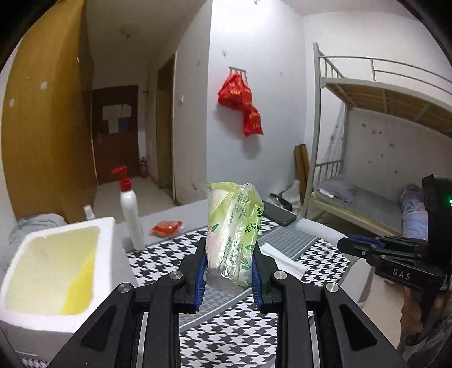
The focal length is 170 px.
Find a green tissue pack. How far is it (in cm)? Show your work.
Position in the image: (233, 235)
Opposite edges: (207, 236), (257, 238)
Span in the image = √((257 - 207)² + (238 - 236)²) = 50 px
Actual span ≈ 3.1 cm
Distance = focal length · actual span / span in the image = 170 · 3.1 / 50 = 10.5 cm
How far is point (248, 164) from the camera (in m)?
1.75
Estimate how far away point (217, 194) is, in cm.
12.1
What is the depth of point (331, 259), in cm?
35.0
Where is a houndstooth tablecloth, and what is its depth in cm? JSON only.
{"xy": [158, 258], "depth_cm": 35.5}
